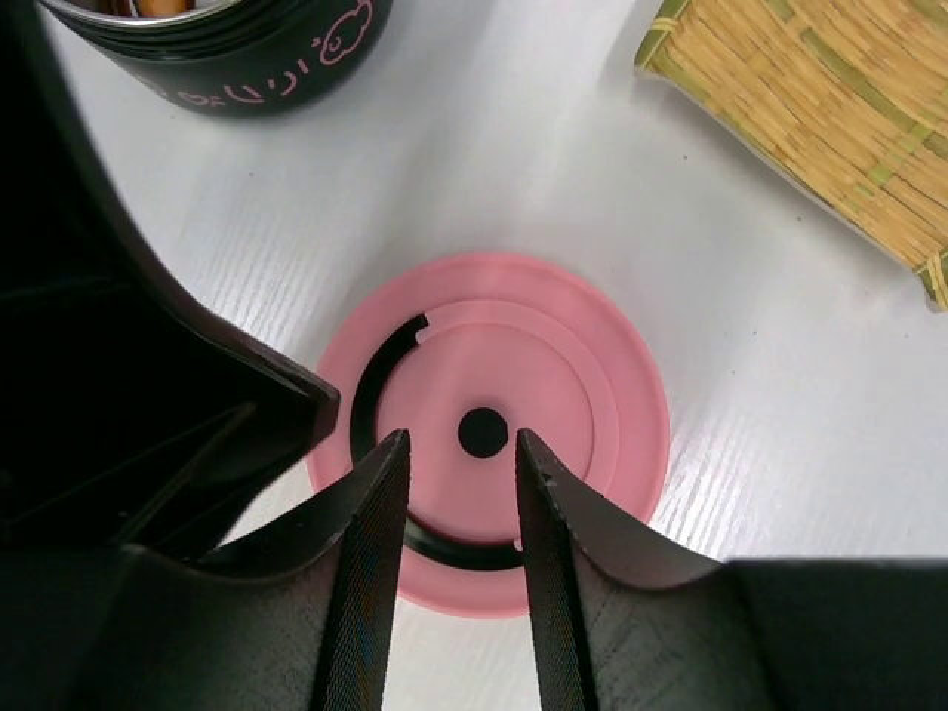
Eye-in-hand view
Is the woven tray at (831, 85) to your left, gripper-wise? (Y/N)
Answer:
N.
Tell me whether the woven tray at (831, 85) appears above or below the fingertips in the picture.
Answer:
Above.
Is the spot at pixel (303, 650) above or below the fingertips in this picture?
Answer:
Below.
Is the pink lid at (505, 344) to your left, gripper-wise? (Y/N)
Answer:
N.
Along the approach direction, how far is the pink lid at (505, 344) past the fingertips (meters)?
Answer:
~0.049 m.
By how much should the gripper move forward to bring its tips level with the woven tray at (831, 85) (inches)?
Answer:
~4.3 in.
